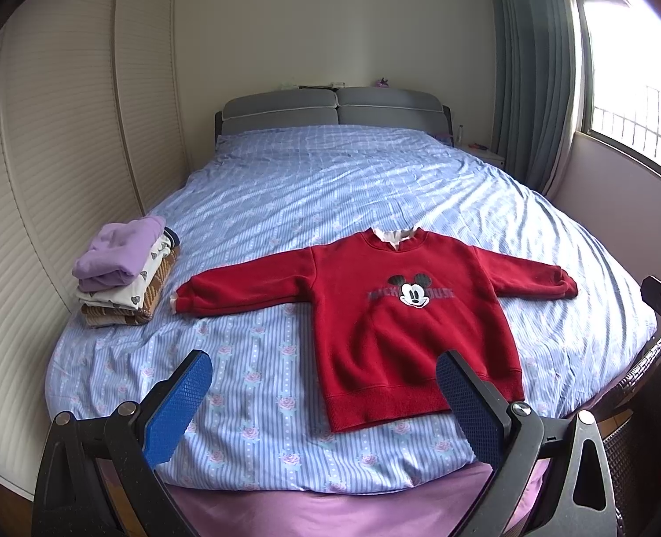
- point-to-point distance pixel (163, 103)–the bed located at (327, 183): 71.3 inches
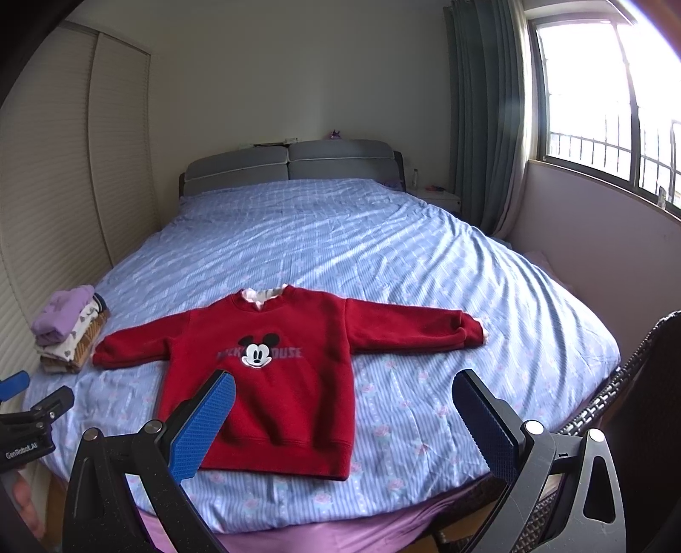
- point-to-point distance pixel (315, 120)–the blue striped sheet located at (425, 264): 76.4 inches
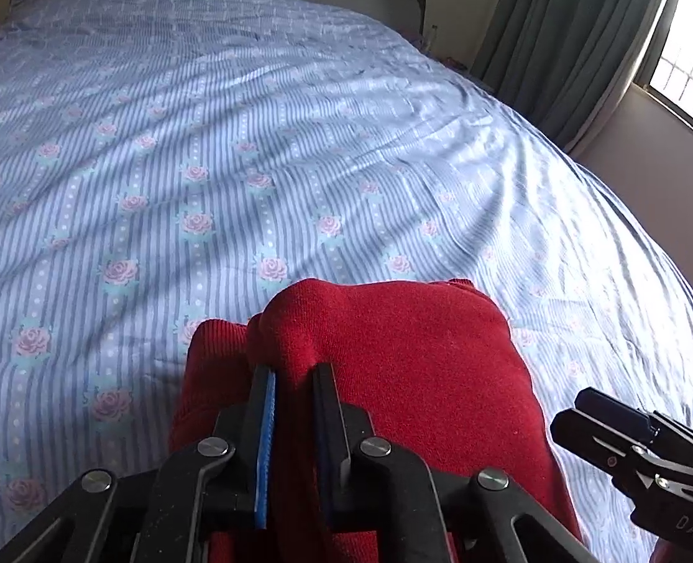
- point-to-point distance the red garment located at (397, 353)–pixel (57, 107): 17.7 inches
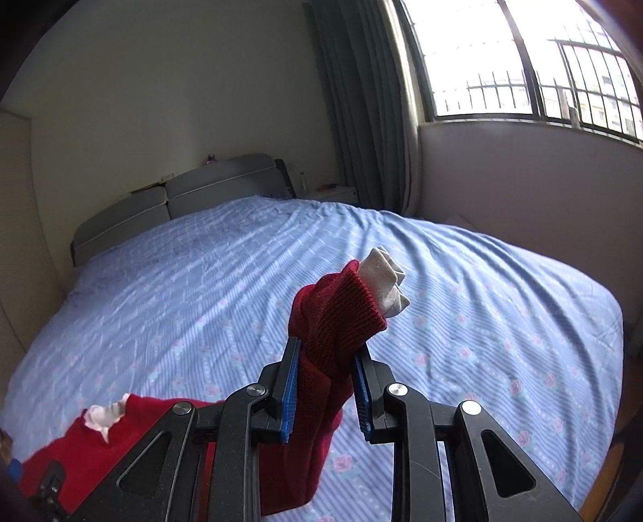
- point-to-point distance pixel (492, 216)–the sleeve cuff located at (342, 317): 55.6 inches
